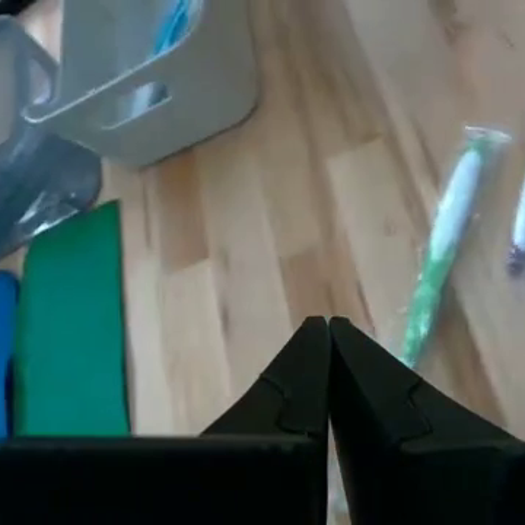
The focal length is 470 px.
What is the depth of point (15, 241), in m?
0.385
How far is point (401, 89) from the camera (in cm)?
28.0
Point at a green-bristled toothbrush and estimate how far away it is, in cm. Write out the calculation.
Pixel: (483, 139)
Endpoints: (404, 339), (490, 130)
Size in the image = √((490 − 404)² + (339 − 130)²) = 226 px
Physical size ≈ 12.0 cm
Depth = focal length × physical size ÷ size in the image = 470 × 12.0 ÷ 226 = 25.0 cm
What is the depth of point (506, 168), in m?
0.239
